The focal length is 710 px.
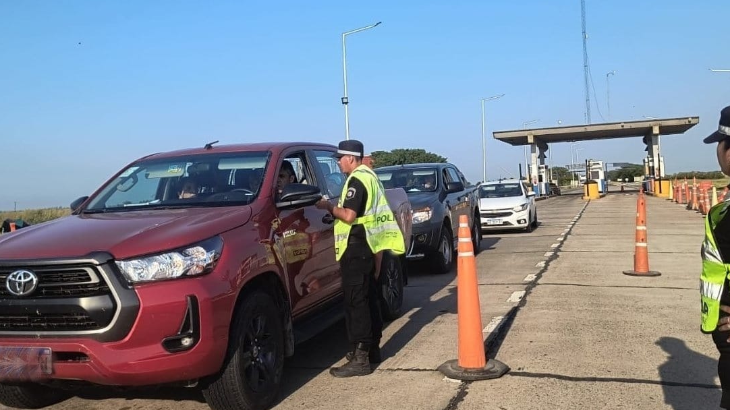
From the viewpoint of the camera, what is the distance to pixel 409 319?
7621mm

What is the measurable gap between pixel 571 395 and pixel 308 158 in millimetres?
3000

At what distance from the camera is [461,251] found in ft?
17.3

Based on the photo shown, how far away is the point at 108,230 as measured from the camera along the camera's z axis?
173 inches

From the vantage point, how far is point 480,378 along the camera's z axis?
203 inches

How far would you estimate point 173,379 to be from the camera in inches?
161

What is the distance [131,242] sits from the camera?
412cm

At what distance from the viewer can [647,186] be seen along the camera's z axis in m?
55.5

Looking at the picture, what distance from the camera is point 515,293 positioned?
29.3 feet

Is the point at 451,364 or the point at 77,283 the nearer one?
the point at 77,283

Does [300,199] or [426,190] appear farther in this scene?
[426,190]

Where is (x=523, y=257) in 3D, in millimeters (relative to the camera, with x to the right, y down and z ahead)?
(2921, 964, 13100)

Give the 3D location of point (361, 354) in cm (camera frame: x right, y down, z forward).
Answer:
(-3, 114, 546)

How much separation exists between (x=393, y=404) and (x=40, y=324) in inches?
87.9

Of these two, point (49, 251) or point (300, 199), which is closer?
point (49, 251)

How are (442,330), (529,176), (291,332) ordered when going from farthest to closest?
(529,176) > (442,330) > (291,332)

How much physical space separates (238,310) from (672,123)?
180ft

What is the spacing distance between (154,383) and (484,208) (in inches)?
617

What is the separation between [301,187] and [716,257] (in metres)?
3.07

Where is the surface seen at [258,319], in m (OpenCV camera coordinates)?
(-0.70, 0.75, 4.67)

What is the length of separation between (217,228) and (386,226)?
1591 mm

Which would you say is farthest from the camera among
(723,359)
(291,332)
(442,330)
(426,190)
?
(426,190)

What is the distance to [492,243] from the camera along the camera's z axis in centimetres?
1665
